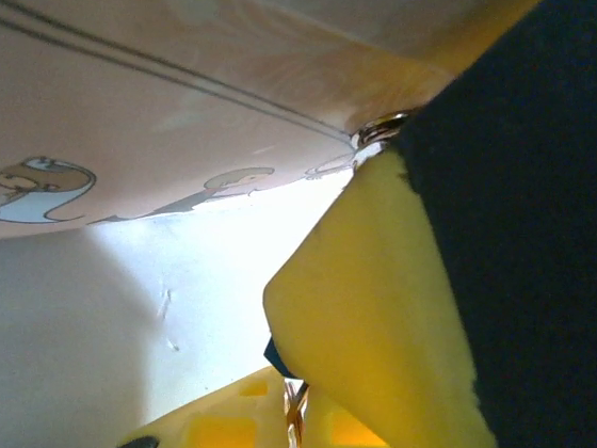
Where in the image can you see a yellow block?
(374, 330)

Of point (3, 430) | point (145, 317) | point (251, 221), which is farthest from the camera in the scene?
point (251, 221)

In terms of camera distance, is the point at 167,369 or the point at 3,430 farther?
the point at 167,369

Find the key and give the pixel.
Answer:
[294, 410]

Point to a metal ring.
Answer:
[380,130]

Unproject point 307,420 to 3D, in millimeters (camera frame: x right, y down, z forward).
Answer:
(2, 32, 68)

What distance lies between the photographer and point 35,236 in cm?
8.0

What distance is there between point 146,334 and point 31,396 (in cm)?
2.4

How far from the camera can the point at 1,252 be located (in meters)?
0.075

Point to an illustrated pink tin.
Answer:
(161, 95)

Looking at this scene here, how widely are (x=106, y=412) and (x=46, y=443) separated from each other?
0.011 meters

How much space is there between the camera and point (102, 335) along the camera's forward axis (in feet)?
0.271

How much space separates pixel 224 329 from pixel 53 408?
4.0cm

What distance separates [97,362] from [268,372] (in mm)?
34

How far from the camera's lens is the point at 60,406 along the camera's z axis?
0.074m

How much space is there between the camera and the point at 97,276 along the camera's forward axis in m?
0.085

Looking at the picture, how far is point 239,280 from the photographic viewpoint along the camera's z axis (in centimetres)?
11.1

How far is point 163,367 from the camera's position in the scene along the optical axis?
3.52 inches

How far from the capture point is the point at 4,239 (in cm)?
7.6

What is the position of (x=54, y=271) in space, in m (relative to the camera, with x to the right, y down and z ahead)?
(-0.047, 0.009, 0.080)

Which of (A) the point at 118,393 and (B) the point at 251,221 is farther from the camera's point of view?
(B) the point at 251,221
